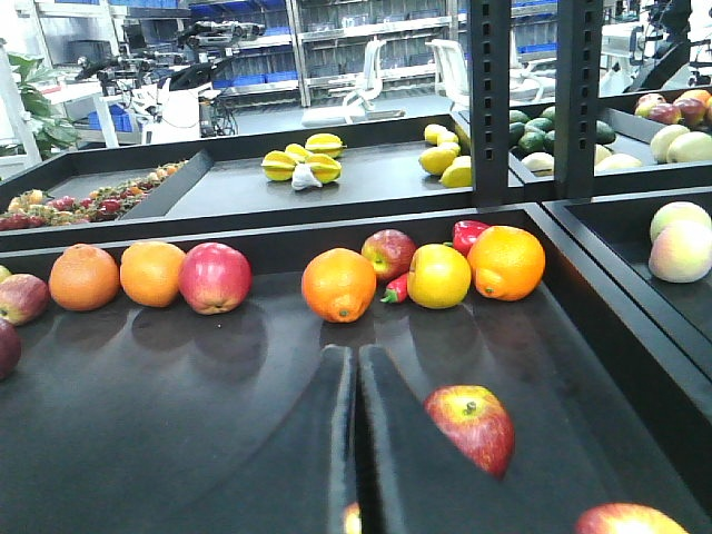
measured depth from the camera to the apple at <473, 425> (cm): 41
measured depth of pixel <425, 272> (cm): 68
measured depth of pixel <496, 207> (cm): 85
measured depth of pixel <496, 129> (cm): 82
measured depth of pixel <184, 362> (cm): 67
